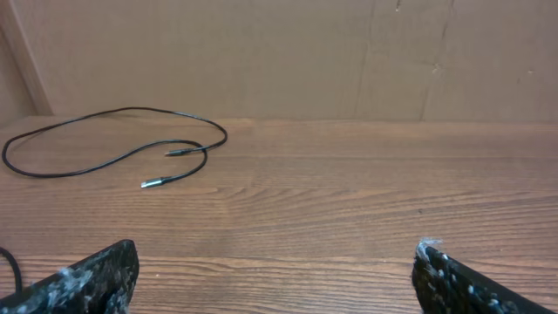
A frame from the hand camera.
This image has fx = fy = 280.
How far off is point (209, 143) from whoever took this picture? Looks like 521 millimetres.
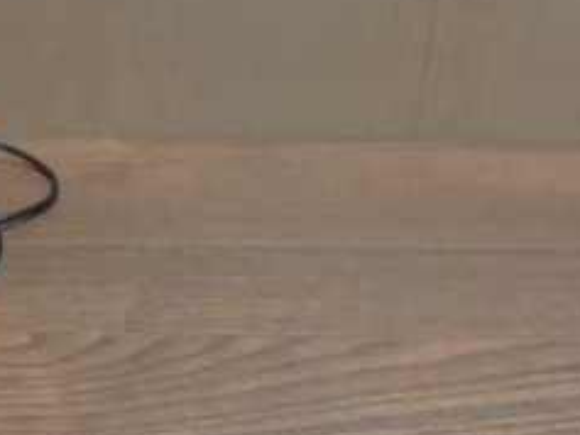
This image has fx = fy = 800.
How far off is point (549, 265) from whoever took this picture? Looks like 485 millimetres.
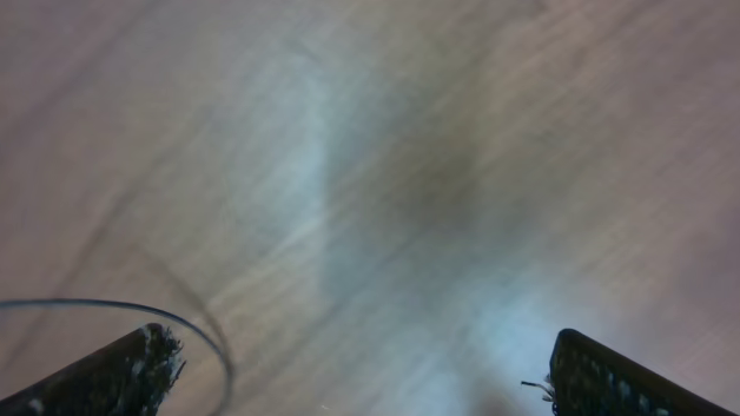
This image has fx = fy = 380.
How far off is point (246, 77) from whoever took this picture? Looks like 305 millimetres.
